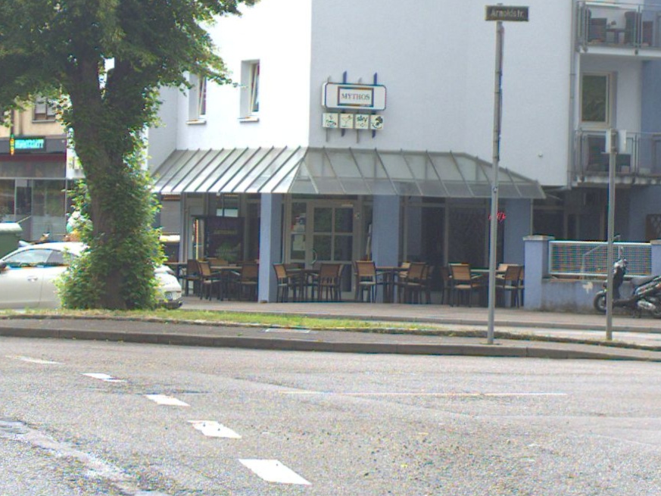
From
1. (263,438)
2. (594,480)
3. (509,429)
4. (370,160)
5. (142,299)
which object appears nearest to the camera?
(594,480)

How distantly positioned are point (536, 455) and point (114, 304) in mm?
20982

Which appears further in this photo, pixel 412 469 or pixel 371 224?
pixel 371 224

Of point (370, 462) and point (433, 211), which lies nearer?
point (370, 462)

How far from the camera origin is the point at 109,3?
1417 inches

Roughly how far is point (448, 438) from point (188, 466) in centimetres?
323

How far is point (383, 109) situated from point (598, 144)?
5144mm

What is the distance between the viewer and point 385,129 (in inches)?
2217

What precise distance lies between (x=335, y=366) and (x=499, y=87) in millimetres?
30401

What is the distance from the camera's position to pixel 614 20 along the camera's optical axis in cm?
5794

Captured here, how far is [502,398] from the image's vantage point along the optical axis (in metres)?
23.7

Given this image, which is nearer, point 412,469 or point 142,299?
point 412,469

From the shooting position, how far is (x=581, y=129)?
190 ft

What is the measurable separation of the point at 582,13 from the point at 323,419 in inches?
1527

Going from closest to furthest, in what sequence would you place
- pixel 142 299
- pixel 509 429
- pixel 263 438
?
pixel 263 438 < pixel 509 429 < pixel 142 299

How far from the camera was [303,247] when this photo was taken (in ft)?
189

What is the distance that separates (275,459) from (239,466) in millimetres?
666

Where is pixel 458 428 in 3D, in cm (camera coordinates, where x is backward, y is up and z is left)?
(-1939, -134, -95)

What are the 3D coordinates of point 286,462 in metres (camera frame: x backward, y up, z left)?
(-16.04, -1.32, 0.27)

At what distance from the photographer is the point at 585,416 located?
21791mm

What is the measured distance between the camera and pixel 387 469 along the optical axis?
15.8 meters

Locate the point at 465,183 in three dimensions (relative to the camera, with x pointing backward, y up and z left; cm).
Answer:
(-5650, 138, -294)

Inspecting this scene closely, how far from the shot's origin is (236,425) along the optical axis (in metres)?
19.0
